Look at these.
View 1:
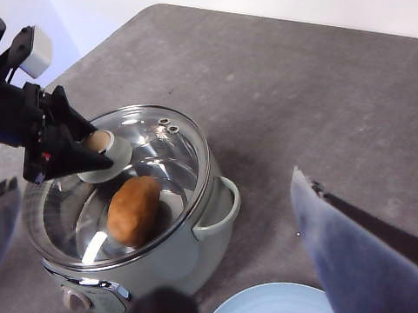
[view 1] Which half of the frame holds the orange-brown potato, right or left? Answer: left
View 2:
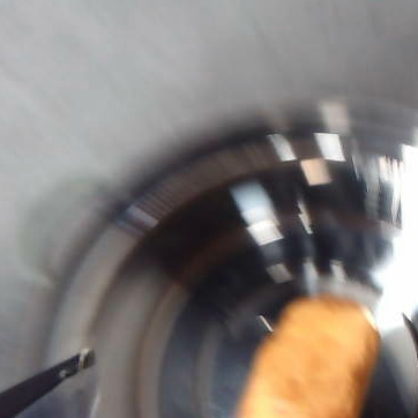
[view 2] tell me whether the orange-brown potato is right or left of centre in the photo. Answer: right
